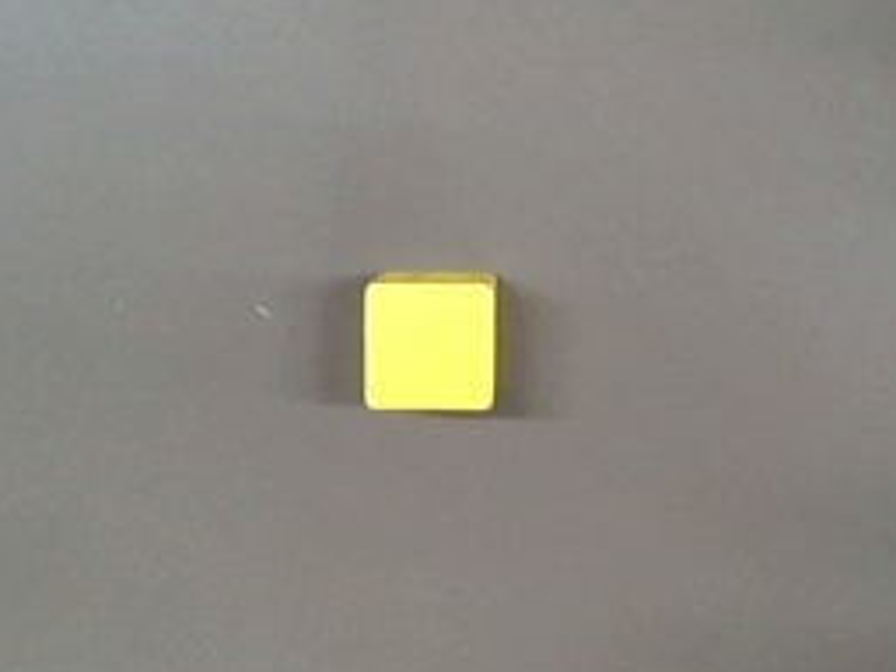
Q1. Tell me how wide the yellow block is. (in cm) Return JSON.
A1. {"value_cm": 5.0}

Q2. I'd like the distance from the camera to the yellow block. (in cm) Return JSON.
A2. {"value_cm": 52.1}

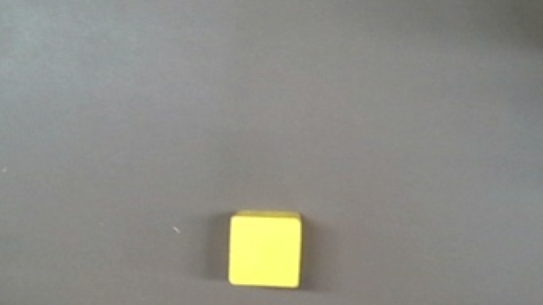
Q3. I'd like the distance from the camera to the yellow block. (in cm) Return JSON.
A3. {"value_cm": 43.4}

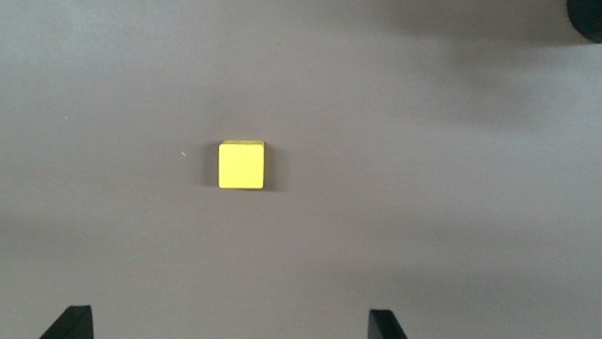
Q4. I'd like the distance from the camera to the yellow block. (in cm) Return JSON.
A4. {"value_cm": 52.1}

